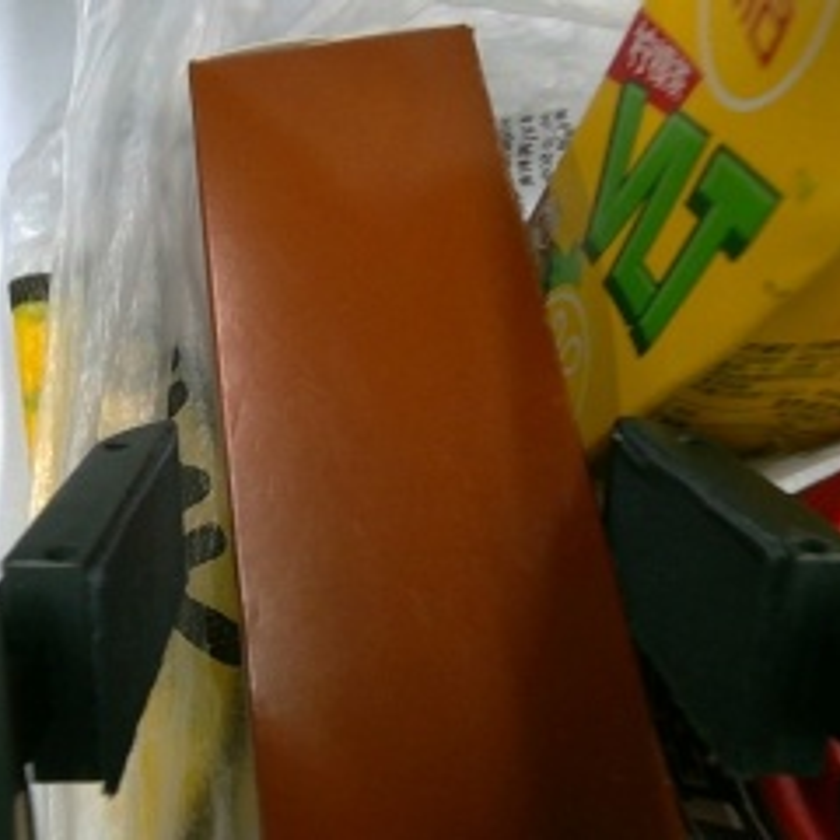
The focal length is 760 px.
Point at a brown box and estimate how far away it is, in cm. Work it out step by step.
Pixel: (411, 456)
Edge pixels: (233, 465), (575, 432)
Size in pixels = √((575 - 233)² + (465 - 432)²) = 344 px
True size ≈ 4.1 cm
Depth = focal length × true size / size in pixels = 760 × 4.1 / 344 = 9.1 cm
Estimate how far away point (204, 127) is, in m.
0.106
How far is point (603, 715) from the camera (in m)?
0.080
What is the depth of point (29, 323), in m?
0.155
